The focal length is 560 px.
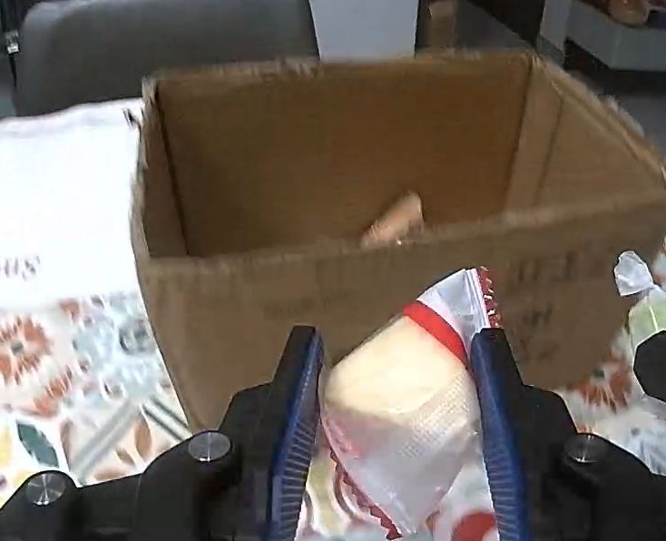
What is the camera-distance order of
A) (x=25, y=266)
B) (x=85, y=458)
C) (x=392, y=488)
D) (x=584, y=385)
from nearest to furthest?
(x=392, y=488) < (x=85, y=458) < (x=584, y=385) < (x=25, y=266)

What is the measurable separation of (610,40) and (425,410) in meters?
2.352

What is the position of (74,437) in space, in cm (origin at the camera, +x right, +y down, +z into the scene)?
(-14.9, 9.9, 28.8)

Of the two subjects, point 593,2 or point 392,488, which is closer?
point 392,488

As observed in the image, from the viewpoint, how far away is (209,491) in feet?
0.259

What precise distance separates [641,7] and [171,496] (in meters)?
2.401

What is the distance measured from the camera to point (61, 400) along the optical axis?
12.01 inches

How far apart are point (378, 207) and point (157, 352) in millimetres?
170

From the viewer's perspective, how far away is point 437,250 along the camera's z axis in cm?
19.0

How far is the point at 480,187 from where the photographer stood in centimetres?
36.8

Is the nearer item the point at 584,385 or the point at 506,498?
the point at 506,498

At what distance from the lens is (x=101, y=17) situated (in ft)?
1.853

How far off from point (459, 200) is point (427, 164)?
0.042 meters

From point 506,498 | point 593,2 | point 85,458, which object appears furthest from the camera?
point 593,2

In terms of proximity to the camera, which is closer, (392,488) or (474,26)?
(392,488)

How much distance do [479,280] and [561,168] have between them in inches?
8.40

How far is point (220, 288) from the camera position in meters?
0.182

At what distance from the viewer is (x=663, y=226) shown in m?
0.217

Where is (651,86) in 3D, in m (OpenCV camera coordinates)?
(1.496, -0.842, 2.212)

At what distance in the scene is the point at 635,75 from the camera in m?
2.115

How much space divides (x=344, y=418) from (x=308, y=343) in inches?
0.70

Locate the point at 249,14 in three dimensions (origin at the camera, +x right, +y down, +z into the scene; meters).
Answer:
(-0.104, -0.294, 0.596)

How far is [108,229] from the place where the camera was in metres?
0.420
